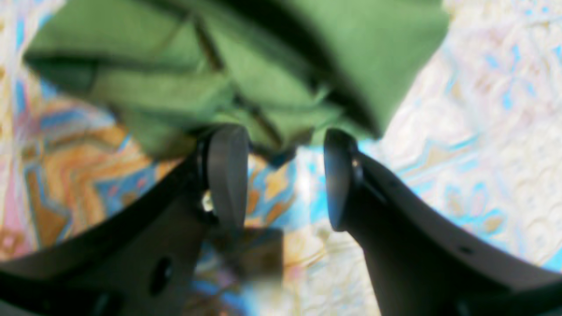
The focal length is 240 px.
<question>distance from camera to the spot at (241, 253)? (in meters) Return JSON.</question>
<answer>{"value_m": 0.12}</answer>
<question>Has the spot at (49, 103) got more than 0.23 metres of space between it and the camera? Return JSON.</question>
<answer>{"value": false}</answer>
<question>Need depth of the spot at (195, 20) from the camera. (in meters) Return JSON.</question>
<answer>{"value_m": 0.13}</answer>
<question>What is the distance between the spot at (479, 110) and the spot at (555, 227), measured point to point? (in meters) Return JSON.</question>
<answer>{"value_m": 0.09}</answer>
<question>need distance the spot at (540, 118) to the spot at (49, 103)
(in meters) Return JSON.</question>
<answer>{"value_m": 0.31}</answer>
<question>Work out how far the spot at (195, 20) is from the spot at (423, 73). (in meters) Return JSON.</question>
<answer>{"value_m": 0.14}</answer>
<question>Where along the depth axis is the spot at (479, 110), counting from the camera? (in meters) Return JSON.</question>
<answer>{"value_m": 0.16}</answer>
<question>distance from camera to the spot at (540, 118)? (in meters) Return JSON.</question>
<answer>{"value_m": 0.17}</answer>
